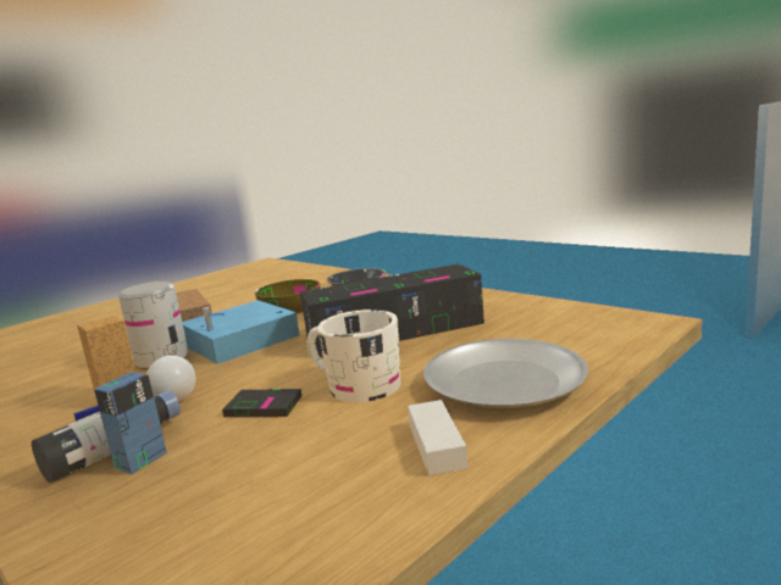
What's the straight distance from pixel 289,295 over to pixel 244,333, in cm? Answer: 15.1
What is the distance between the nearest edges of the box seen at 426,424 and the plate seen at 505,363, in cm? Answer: 1.5
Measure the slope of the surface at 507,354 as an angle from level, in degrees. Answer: 27
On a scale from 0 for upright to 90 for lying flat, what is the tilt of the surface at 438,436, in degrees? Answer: 90
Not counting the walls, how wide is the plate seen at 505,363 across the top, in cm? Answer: 17.0
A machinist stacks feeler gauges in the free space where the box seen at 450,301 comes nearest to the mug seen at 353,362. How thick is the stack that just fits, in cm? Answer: 6.9
